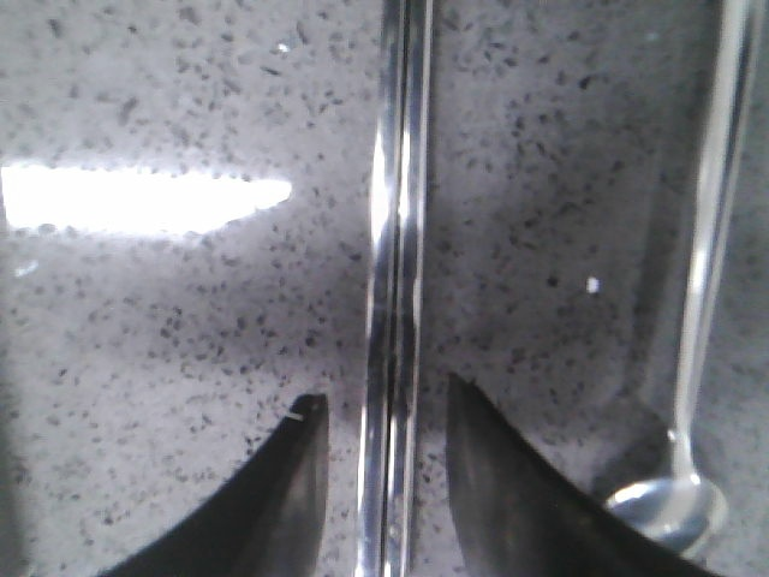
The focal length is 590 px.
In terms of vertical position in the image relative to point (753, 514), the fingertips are further up.
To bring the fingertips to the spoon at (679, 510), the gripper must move 7.3 centimetres right, 3.9 centimetres down and 2.5 centimetres forward.
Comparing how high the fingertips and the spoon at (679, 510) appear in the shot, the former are higher.
